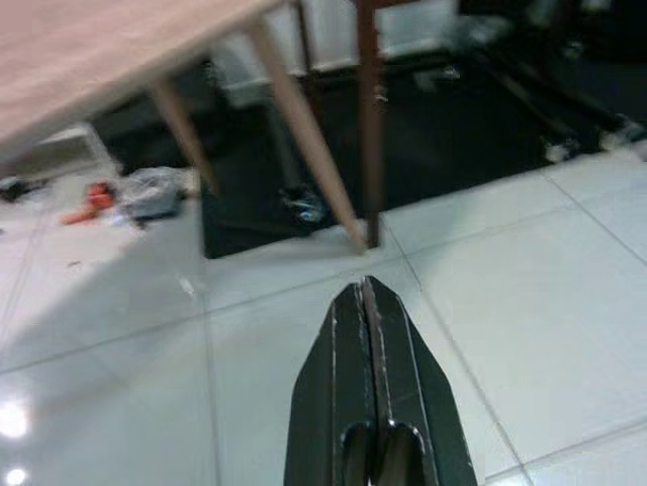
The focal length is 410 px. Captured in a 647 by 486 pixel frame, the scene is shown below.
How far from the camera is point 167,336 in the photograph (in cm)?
97.5

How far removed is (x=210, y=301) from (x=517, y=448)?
734mm

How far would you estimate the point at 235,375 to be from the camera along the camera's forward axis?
888 mm

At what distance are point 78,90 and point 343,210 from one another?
59.9cm

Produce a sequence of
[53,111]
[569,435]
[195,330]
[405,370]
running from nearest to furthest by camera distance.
[405,370], [53,111], [569,435], [195,330]

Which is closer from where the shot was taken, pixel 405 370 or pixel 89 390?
pixel 405 370

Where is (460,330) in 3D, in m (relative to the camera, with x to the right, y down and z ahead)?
(0.294, 0.195, 0.907)

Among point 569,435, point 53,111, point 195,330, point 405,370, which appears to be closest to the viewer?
point 405,370

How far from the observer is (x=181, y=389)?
880mm

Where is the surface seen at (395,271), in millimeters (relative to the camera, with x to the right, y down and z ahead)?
(174, 76, 1049)

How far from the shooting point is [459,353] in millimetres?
869

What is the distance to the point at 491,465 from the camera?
28.23 inches

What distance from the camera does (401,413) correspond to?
6.7 cm

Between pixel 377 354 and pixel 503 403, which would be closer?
pixel 377 354

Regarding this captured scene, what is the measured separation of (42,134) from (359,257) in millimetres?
798

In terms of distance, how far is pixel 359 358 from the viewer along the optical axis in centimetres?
7.7

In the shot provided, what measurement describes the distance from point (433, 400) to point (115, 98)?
0.486 m

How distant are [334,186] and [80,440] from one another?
736mm

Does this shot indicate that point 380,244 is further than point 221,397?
Yes

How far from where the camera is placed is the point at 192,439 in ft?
2.658

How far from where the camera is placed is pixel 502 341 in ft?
2.875

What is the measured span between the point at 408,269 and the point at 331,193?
0.301 meters

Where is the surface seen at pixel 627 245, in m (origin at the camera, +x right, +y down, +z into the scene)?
(0.747, 0.009, 1.021)
